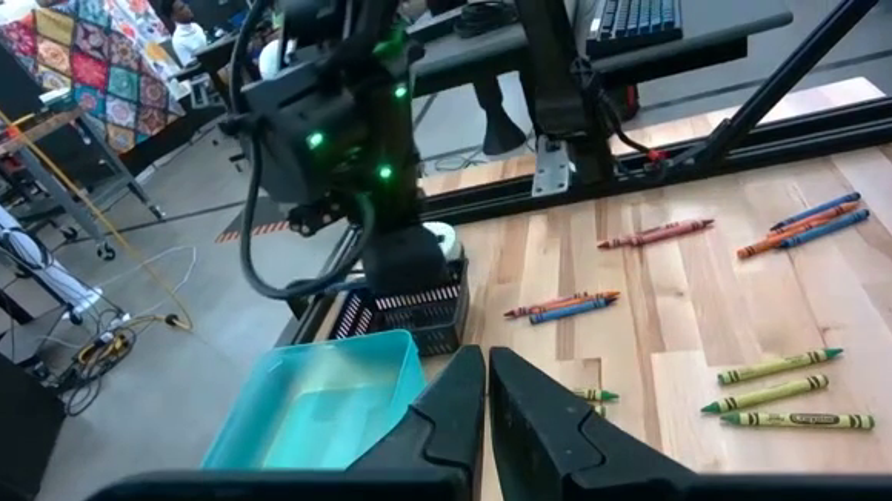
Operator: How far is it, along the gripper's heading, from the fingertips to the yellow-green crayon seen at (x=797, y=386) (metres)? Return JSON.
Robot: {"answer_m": 0.229}
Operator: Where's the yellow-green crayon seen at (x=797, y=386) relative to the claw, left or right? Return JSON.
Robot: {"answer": "right"}
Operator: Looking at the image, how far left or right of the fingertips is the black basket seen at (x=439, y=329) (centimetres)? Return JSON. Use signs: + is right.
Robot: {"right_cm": -1.4}
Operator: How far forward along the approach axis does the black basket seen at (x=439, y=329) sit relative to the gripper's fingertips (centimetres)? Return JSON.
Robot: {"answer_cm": 36.7}
